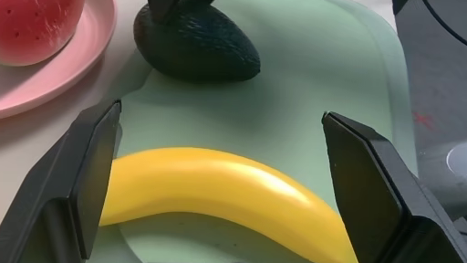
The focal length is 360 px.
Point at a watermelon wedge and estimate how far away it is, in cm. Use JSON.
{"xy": [26, 24], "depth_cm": 22.9}
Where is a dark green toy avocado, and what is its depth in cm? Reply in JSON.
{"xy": [199, 47], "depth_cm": 23.1}
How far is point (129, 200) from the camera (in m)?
0.172
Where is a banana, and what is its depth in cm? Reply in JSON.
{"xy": [227, 186], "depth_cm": 17.4}
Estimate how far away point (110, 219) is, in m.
0.172
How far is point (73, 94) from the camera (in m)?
0.253
